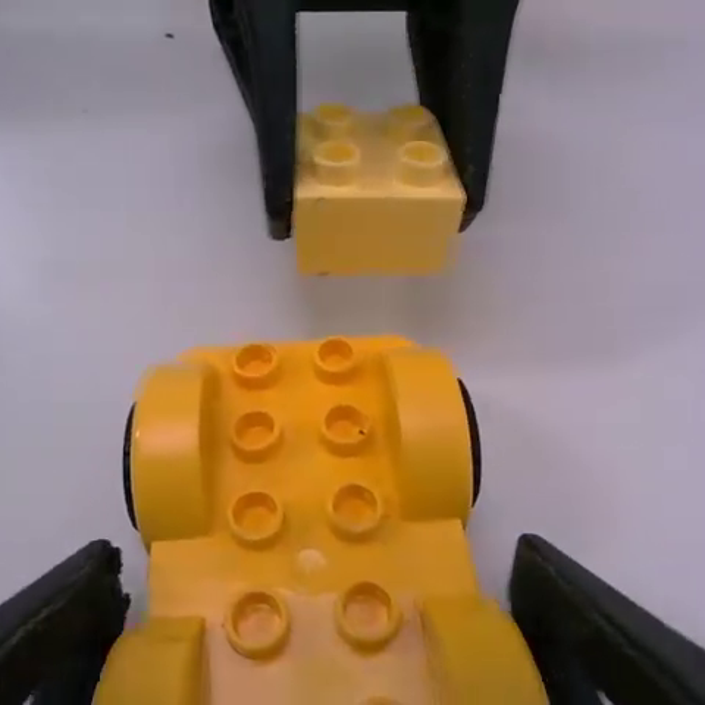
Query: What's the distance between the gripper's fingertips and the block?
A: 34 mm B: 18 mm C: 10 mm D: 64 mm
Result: D: 64 mm
